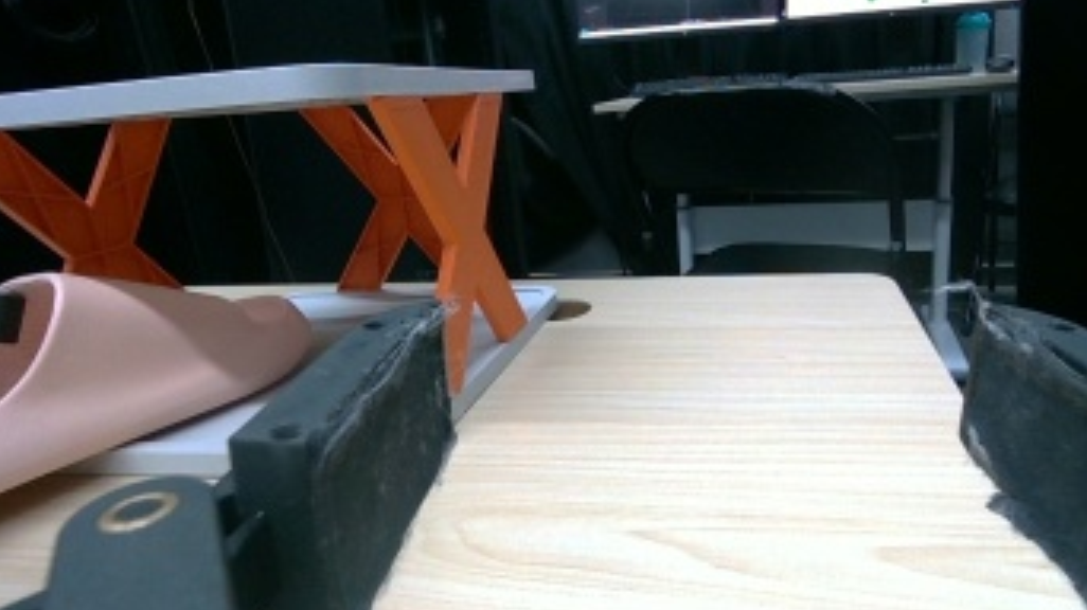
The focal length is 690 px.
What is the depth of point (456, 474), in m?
0.30
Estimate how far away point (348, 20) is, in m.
1.58
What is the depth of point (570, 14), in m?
2.05
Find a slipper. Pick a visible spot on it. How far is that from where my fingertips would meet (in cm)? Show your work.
Where the fingertips would meet: at (698, 332), depth ≈ 11.2 cm
Slipper: at (138, 354), depth ≈ 31.3 cm
Ahead = object depth - fingertip depth = 31.3 - 11.2 = 20.1 cm
Right of the fingertips ≈ -24.0 cm
Down from the fingertips ≈ 2.2 cm
Straight-line distance = √(ahead² + right² + down²) = √(20.1² + (-24.0)² + 2.2²) = 31.4 cm
